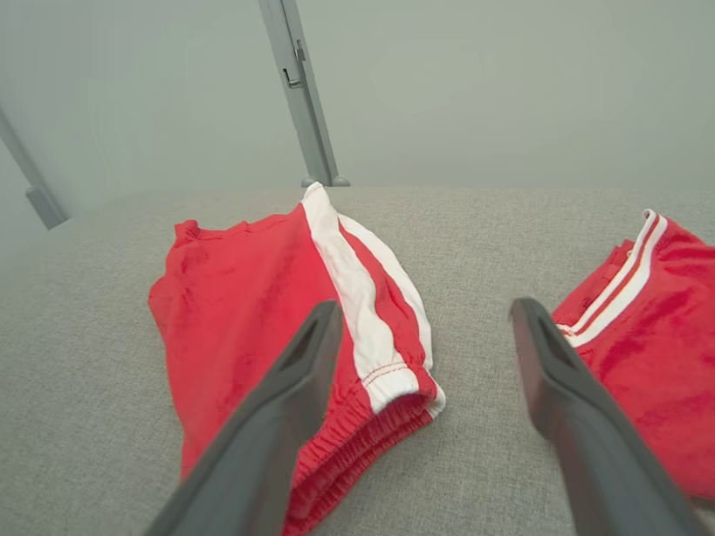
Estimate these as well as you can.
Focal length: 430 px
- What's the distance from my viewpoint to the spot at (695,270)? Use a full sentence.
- Measured from the camera, the spot at (695,270) is 22.8 cm away.
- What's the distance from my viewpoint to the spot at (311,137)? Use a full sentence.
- Measured from the camera, the spot at (311,137) is 84.5 cm away.
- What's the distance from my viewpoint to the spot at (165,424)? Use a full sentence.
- Measured from the camera, the spot at (165,424) is 26.7 cm away.
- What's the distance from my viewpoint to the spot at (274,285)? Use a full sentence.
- Measured from the camera, the spot at (274,285) is 28.9 cm away.
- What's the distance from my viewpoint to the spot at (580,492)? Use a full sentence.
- Measured from the camera, the spot at (580,492) is 6.4 cm away.
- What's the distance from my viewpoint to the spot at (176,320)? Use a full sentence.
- Measured from the camera, the spot at (176,320) is 29.5 cm away.
